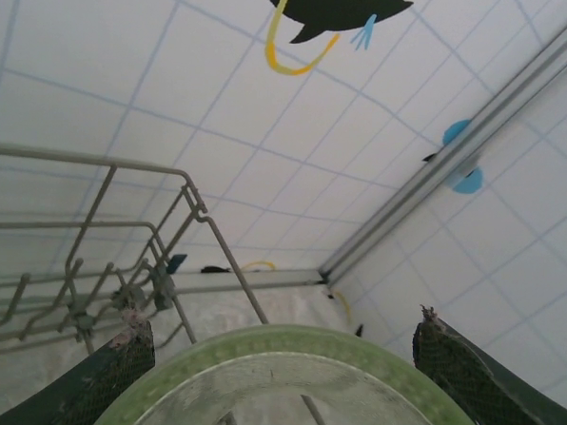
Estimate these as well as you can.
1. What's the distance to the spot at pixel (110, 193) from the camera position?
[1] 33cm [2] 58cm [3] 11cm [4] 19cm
1
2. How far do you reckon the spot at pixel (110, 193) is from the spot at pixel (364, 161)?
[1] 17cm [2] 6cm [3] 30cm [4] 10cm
3
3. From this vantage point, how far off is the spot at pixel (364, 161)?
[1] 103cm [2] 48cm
2
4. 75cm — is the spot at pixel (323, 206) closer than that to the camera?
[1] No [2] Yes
2
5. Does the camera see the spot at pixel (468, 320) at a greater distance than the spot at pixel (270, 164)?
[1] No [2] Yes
2
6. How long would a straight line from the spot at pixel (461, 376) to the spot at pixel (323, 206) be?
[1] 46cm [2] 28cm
1
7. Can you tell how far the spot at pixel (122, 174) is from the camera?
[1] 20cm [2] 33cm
2
